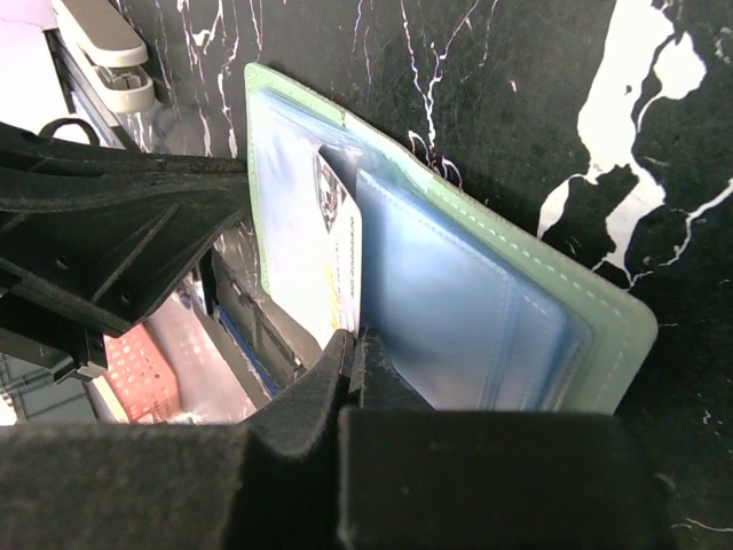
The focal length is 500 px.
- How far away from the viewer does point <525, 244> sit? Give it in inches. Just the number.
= 4.1
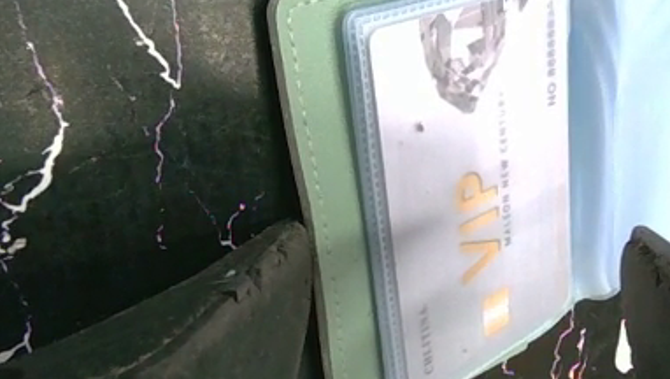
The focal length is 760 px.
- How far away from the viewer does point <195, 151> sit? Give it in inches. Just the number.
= 5.4
